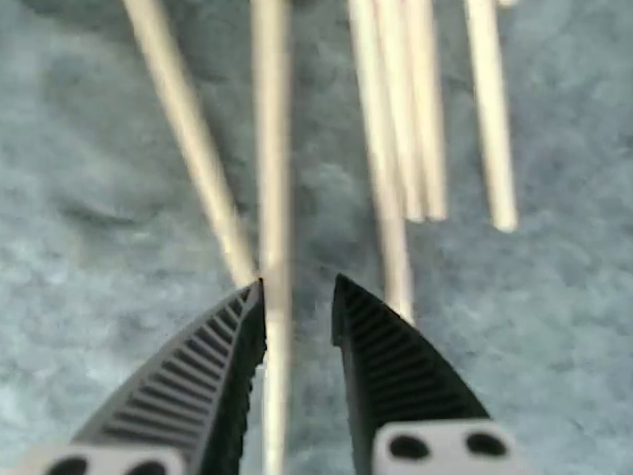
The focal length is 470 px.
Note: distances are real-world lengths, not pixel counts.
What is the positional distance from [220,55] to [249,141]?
0.072ft

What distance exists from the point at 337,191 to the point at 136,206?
54mm

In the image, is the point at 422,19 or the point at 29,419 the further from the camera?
the point at 29,419

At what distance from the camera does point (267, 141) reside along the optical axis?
123 millimetres

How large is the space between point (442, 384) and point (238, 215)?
7.0 centimetres

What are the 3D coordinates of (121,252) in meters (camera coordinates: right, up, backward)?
(-0.055, -0.004, -0.132)

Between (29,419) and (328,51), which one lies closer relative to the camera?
(328,51)

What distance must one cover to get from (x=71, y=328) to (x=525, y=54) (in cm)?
14.6

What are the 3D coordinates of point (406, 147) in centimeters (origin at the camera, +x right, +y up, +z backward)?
(2.4, 2.4, -12.3)

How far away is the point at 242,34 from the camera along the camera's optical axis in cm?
11.3

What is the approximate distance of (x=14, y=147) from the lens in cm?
12.0

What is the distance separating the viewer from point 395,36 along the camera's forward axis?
0.368 feet

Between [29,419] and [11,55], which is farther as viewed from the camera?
[29,419]

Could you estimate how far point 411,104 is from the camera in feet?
0.391

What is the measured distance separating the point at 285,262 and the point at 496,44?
7.8 centimetres

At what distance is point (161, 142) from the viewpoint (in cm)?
12.0

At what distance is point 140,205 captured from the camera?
0.415 ft

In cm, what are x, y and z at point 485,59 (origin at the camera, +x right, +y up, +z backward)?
(4.0, 4.2, -11.3)

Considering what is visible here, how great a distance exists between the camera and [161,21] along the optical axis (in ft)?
0.360

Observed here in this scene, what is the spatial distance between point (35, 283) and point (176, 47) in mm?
79

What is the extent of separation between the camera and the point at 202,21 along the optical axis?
4.38 inches
